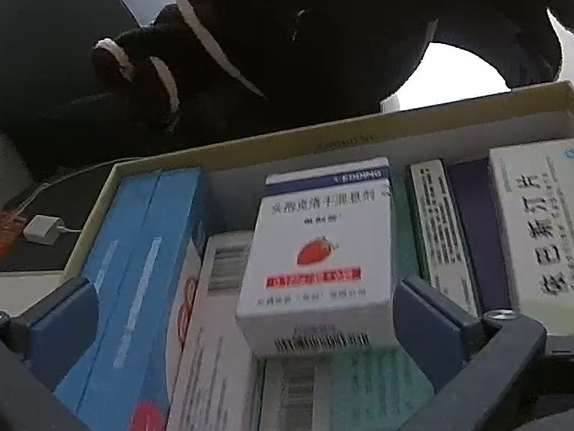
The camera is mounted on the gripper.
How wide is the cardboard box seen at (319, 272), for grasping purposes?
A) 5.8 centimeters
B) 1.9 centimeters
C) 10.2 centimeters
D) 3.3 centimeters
A)
